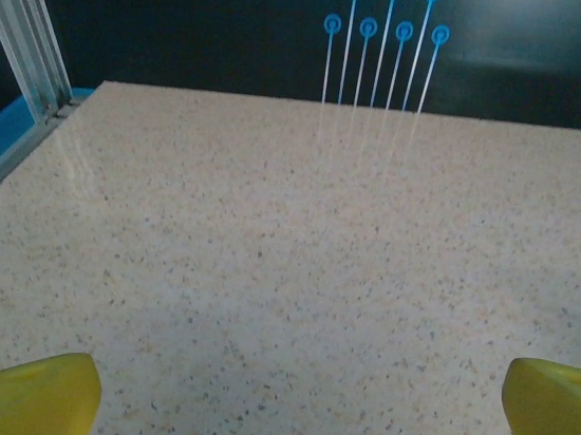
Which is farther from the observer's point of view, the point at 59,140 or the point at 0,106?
the point at 0,106

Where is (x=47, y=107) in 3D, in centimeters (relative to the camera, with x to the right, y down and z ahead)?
(-27.7, -12.5, 46.8)

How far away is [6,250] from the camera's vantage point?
28.5 cm

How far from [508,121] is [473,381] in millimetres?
356

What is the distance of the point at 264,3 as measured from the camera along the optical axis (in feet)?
1.39

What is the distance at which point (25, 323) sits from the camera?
0.797 ft

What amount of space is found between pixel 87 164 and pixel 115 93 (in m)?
0.14

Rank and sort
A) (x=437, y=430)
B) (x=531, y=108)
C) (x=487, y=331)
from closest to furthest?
(x=437, y=430)
(x=487, y=331)
(x=531, y=108)

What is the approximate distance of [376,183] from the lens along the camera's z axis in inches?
14.59

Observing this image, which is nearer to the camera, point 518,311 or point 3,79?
point 518,311

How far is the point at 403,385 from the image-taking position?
0.23m

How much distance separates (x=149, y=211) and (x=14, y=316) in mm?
116

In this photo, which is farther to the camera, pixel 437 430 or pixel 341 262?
pixel 341 262

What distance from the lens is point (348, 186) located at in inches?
14.33

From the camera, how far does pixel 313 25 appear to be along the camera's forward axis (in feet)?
1.42

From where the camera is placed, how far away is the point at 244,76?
1.561ft

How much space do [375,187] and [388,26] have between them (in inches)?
7.17

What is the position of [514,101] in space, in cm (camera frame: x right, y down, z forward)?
(25.4, -13.1, 46.3)

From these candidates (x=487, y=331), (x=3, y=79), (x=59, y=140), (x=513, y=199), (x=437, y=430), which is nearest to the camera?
(x=437, y=430)

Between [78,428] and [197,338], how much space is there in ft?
0.52

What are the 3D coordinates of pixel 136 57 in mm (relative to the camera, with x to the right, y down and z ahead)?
(-176, -183, 474)

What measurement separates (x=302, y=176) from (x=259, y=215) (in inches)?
2.60

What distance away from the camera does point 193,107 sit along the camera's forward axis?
45.7cm
